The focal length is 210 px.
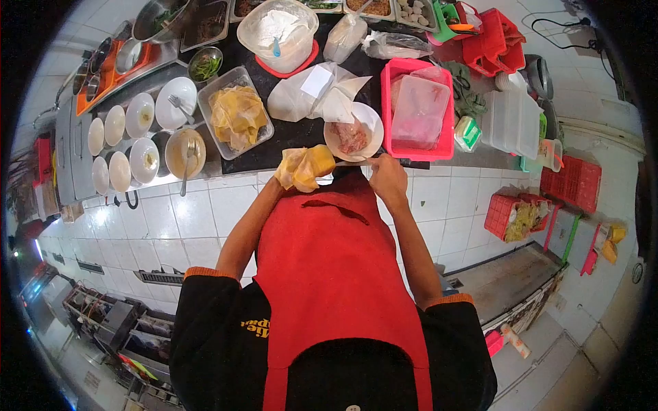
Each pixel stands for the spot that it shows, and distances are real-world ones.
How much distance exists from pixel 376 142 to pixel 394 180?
197 mm

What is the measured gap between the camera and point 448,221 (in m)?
1.825

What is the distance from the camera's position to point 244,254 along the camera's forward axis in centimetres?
44.1

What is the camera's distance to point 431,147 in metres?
0.631

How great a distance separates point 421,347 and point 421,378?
44 mm

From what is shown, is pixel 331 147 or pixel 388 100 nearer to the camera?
pixel 388 100

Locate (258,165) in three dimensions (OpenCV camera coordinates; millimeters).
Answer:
(-221, -138, 618)

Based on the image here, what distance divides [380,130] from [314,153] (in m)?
0.205

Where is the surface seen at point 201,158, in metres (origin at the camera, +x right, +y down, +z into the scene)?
(-0.400, -0.159, 0.553)

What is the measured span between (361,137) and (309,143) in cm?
15.3

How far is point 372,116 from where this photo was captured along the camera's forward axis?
565mm

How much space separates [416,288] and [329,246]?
25.1 centimetres

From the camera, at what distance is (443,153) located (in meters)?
0.578

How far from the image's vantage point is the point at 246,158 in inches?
23.39

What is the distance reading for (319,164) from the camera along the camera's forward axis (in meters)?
0.580

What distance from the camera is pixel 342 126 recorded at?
560 millimetres

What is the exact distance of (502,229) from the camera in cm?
164.4

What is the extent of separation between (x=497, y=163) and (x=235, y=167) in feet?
3.397

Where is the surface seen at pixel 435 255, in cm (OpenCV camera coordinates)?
(105.3, 45.8, 189.3)
